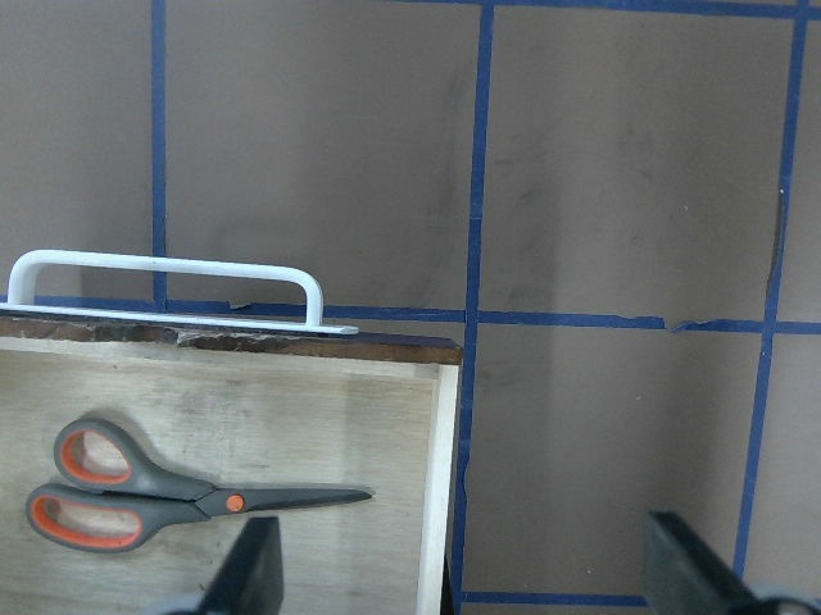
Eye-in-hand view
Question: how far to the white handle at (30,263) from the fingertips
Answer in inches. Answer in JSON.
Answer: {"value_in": 11.0}

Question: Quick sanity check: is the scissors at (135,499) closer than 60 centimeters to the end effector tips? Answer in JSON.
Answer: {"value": true}

